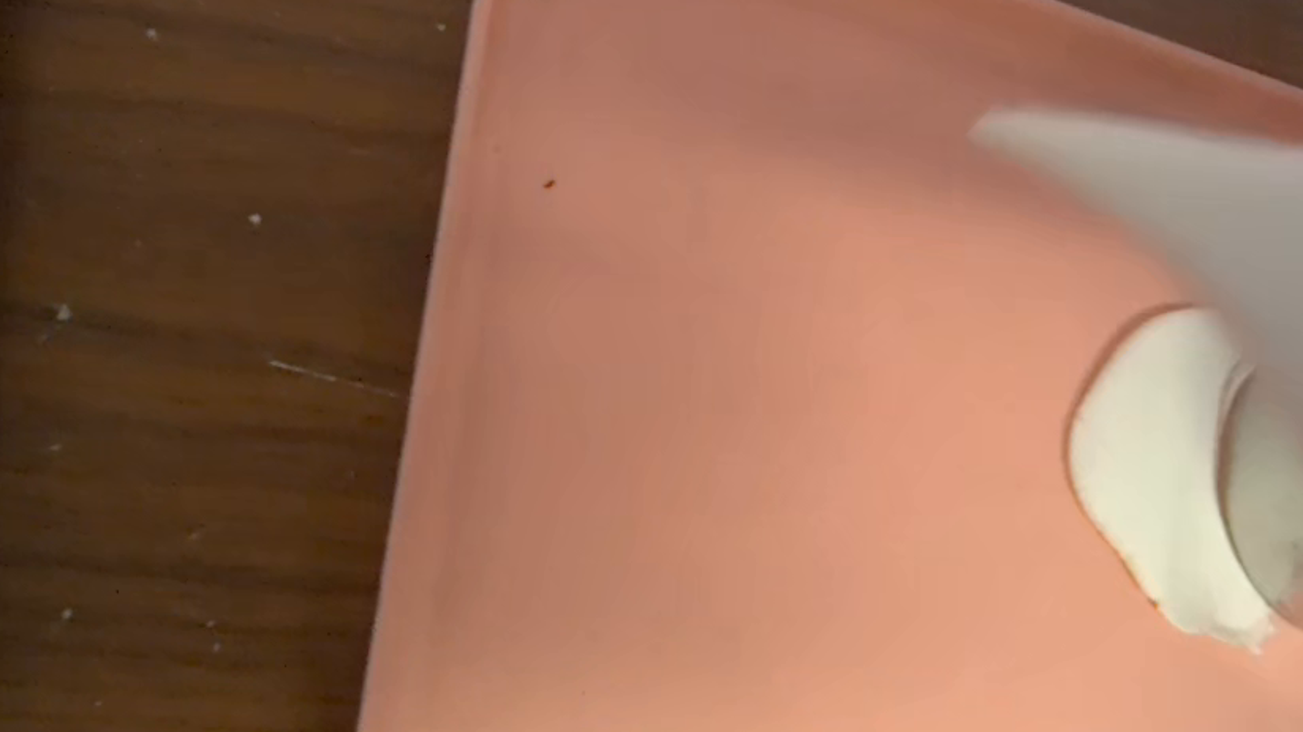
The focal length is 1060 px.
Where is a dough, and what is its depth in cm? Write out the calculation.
Location: (1153, 451)
Edges: (1110, 353), (1283, 616)
Size in the image = √((1283 − 1110)² + (616 − 353)²) = 315 px
Actual size ≈ 7.0 cm
Depth = focal length × actual size / size in the image = 1060 × 7.0 / 315 = 23.6 cm
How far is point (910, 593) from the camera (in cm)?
20.8
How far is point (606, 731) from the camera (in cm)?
18.1
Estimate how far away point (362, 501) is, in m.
0.172
